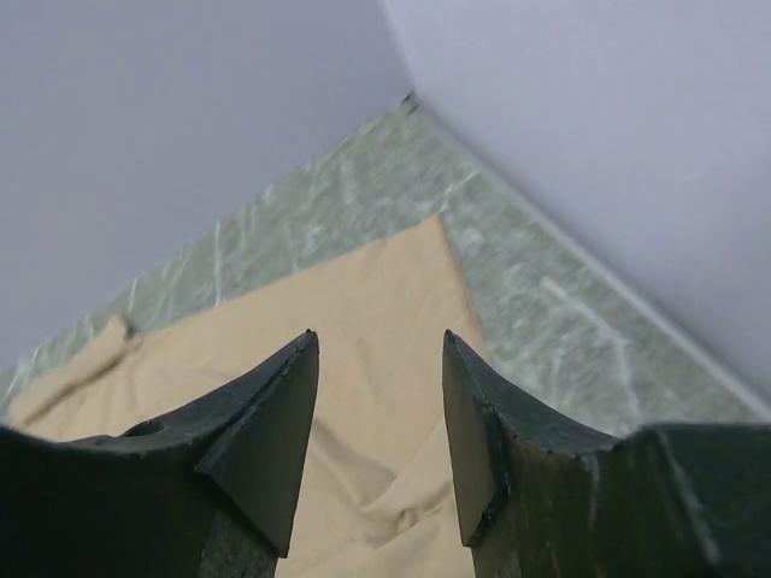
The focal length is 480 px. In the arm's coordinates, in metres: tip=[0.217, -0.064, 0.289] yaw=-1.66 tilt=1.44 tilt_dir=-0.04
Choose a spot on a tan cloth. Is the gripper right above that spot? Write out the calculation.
Tan cloth: pixel (376, 517)
Spot straight below the gripper: (517, 490)
Error right in the picture ≈ -0.122 m
Error up in the picture ≈ -0.017 m
Picture right, in the arm's axes = (cos(yaw), sin(yaw)) = (cos(-1.66), sin(-1.66)) = (-0.089, -0.996)
Picture up, in the arm's axes = (-sin(yaw), cos(yaw)) = (0.996, -0.089)
Move = error right · picture right + error up · picture up = -0.122 · (-0.089, -0.996) + (-0.017) · (0.996, -0.089) = (-0.006, 0.123) m
New position = tip + move = (0.217, -0.064) + (-0.006, 0.123) = (0.211, 0.059) m
Distance to move = √((-0.006)² + 0.123²) = 0.123 m
Lined up (within 0.02 m)? 0.123 ≥ 0.02, so no
